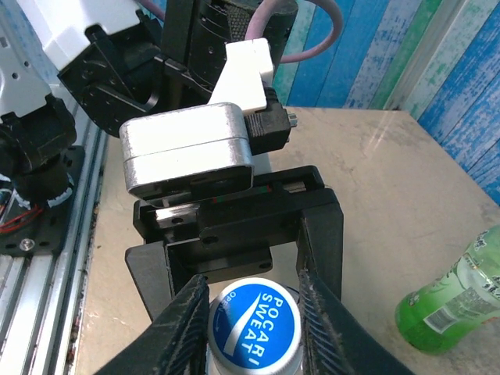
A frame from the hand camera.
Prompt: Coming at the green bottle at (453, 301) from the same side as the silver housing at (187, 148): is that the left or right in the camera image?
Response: Left

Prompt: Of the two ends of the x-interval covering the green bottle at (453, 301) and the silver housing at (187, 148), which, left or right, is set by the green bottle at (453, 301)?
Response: Right

